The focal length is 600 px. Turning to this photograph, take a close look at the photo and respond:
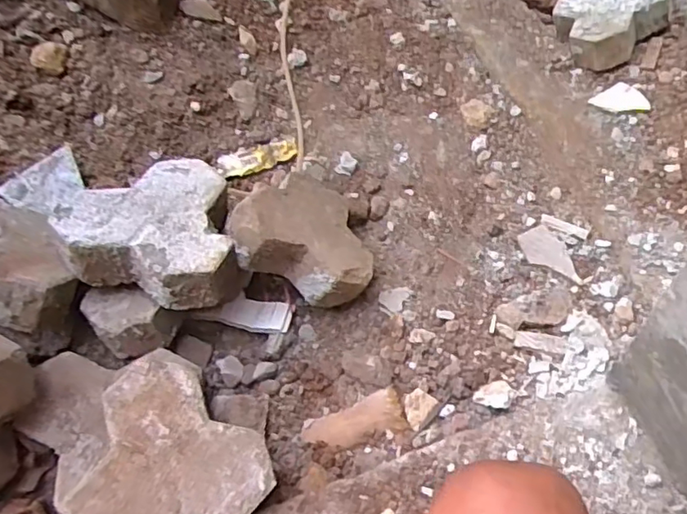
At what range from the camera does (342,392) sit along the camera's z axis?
769 millimetres

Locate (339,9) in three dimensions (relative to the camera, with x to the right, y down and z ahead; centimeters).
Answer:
(-0.7, -48.8, 118.0)

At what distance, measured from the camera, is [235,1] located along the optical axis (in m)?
1.185

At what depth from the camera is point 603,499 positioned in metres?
0.635

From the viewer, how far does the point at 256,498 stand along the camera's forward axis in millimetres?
644

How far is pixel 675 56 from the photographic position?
39.54 inches

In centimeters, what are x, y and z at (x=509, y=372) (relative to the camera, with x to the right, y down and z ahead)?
(21.4, 14.8, 75.0)

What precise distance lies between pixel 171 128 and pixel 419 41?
0.499 metres

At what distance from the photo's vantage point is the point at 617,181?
90.0 centimetres

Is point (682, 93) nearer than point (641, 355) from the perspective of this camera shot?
No

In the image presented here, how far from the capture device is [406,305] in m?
0.821

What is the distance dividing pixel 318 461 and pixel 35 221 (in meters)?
0.469

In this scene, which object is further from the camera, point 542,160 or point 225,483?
point 542,160

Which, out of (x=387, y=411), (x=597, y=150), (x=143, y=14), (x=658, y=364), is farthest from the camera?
(x=143, y=14)

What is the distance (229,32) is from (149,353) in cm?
66.1

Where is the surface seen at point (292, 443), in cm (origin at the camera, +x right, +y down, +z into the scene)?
(-6.3, 23.3, 75.4)

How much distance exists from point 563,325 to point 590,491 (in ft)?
0.758

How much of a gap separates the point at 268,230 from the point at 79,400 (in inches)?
11.42

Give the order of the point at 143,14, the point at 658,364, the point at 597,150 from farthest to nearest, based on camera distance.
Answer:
the point at 143,14 > the point at 597,150 > the point at 658,364

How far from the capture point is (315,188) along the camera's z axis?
2.862 feet

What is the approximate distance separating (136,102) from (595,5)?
84.2 centimetres

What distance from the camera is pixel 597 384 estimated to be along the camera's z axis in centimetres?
72.4

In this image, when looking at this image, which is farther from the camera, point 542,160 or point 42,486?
point 542,160
